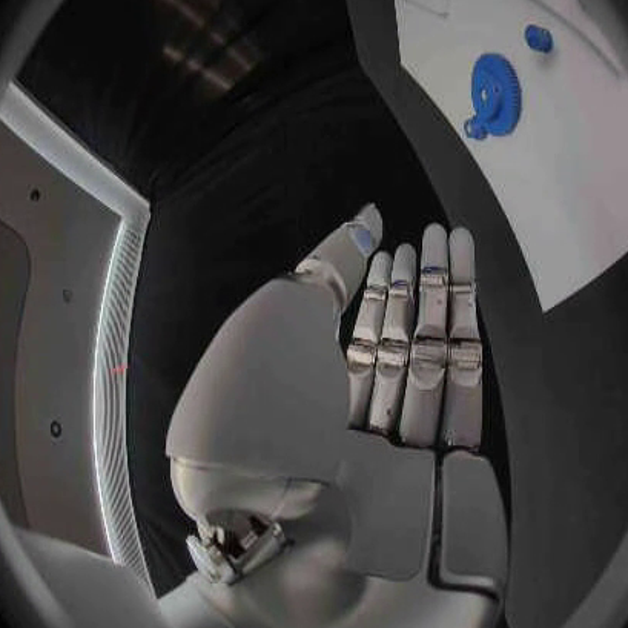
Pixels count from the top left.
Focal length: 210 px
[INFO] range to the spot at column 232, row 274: 91.2 cm
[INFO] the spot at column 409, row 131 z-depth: 35.2 cm
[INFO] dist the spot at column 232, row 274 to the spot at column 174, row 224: 78.3 cm
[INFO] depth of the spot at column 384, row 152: 72.4 cm
